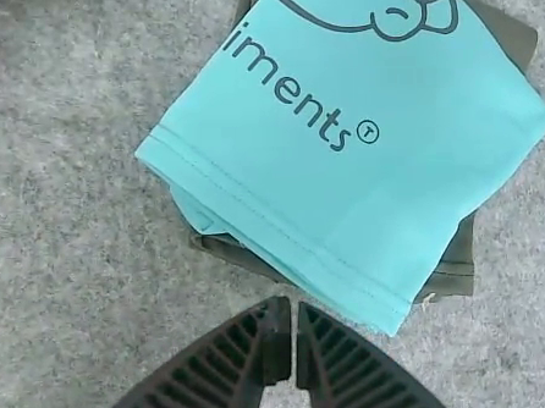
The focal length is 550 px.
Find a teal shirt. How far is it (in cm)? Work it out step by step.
Pixel: (356, 139)
Edge pixels: (232, 31), (461, 218)
Size in pixels = sqrt((461 - 232)^2 + (218 - 31)^2) = 296 px
Real size ≈ 13.8 cm
Distance = focal length * real size / size in pixels = 550 * 13.8 / 296 = 25.6 cm
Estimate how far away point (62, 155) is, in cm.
26.6
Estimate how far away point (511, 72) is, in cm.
28.8
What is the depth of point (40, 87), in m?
0.262
